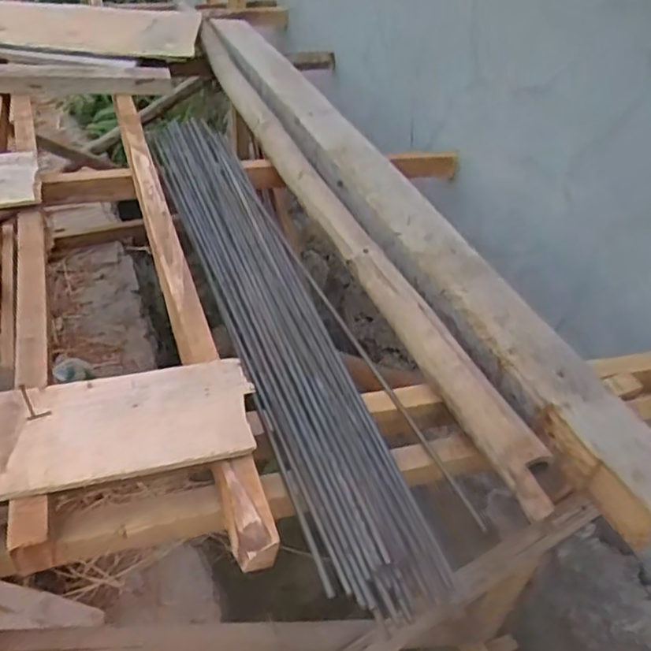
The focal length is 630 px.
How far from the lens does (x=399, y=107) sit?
1.66 metres

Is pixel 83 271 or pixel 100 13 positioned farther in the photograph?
pixel 83 271

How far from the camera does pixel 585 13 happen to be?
1002 mm

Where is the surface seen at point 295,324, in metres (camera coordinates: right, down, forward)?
(-0.043, -0.002, 0.925)

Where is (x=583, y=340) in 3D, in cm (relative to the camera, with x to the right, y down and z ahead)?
(52.5, 3.0, 128.0)

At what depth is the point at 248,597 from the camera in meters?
2.03

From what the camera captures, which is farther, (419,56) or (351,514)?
(419,56)

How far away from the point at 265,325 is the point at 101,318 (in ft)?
4.98

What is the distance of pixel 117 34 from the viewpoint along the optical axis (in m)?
1.65

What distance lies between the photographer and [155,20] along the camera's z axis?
174.2 centimetres

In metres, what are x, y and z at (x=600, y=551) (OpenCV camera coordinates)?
(0.585, 0.479, 1.334)

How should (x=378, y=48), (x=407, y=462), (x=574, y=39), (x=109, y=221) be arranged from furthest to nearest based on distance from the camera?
1. (x=109, y=221)
2. (x=378, y=48)
3. (x=574, y=39)
4. (x=407, y=462)

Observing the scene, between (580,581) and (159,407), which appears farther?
(580,581)

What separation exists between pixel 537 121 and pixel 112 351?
5.146ft

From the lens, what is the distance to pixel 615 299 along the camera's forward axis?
111.7cm

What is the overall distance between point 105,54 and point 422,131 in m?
0.81

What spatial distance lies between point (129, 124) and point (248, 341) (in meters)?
0.67

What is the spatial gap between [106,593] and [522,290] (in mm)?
1230

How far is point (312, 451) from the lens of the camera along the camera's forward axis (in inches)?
29.58

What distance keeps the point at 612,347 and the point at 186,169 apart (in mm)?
905

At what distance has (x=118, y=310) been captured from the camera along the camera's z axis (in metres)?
2.30

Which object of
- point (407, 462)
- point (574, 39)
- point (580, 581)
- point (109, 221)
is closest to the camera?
point (407, 462)

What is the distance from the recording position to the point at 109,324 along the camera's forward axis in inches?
88.01
